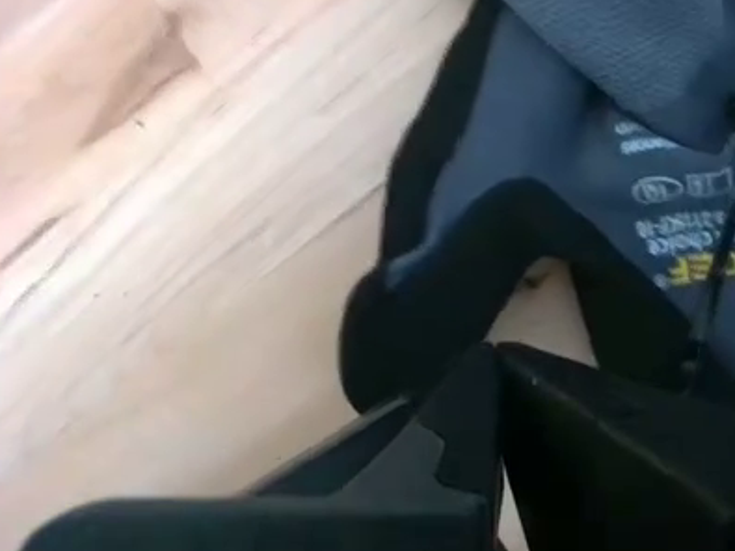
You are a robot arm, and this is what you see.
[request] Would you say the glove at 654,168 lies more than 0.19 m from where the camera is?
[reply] nope
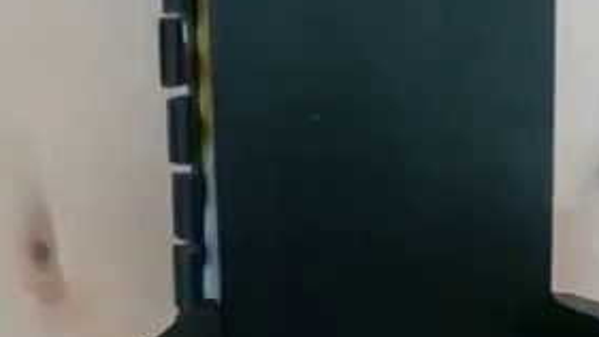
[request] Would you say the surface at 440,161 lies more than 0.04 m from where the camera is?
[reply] yep
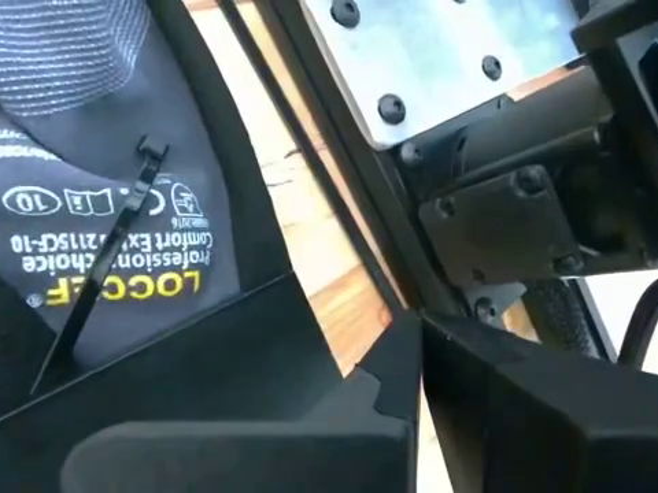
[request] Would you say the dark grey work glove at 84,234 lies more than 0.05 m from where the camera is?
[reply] yep
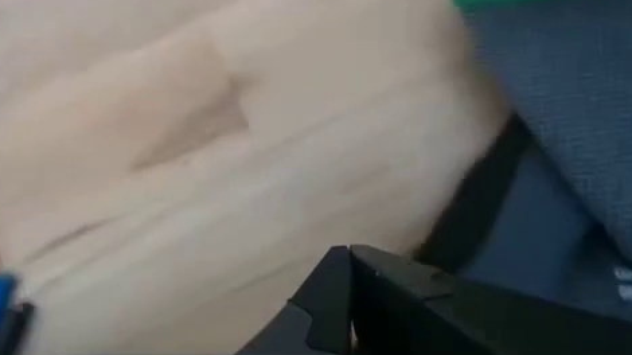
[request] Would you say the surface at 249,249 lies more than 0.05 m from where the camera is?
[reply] yep
